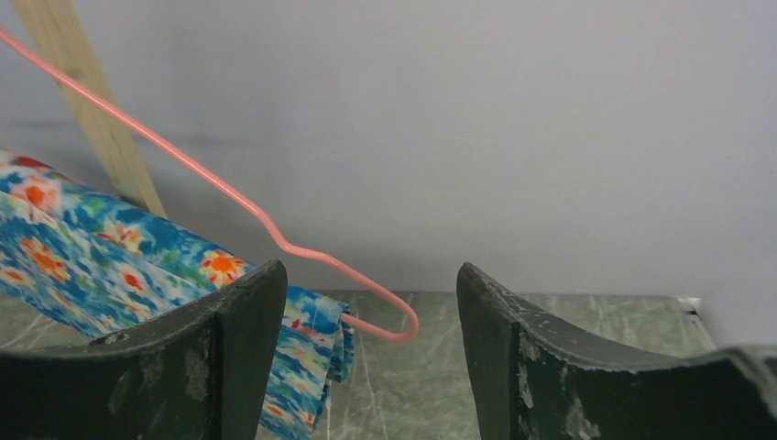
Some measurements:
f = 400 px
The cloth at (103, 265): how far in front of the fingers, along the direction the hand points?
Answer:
49 mm
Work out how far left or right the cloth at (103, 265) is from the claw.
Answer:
Left by 169 mm
